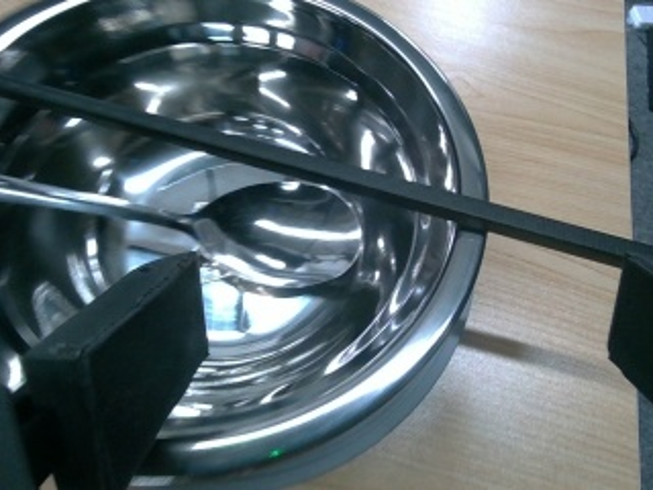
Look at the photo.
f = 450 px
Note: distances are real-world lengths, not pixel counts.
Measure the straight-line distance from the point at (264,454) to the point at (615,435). 12 centimetres
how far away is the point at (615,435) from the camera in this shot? 13 centimetres
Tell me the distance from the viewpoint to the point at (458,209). 10 centimetres
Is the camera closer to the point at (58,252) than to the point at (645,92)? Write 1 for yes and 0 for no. 1
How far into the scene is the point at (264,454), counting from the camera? 8 centimetres
